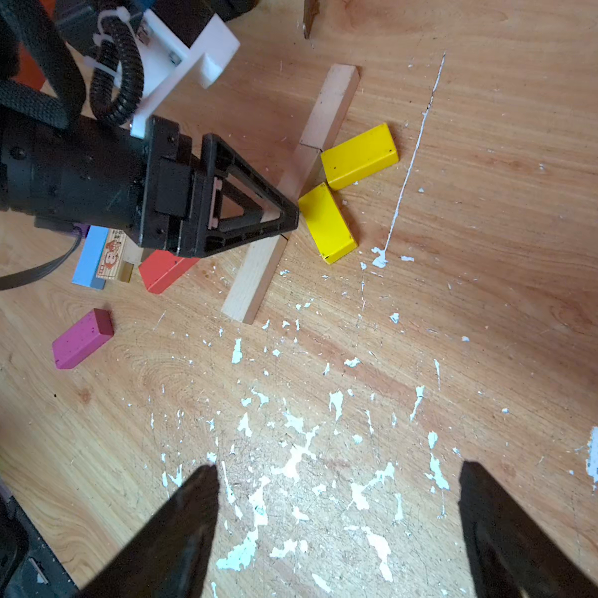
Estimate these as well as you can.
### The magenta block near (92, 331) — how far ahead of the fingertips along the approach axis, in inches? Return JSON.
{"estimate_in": 8.3}

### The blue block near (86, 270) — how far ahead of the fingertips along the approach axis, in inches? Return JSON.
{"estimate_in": 10.1}

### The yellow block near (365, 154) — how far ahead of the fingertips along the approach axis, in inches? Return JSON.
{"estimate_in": 8.9}

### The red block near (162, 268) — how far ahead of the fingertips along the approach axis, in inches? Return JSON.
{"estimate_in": 8.9}

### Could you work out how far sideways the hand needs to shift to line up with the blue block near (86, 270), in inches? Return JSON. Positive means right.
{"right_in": -10.5}

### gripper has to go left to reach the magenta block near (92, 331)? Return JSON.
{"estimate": true}

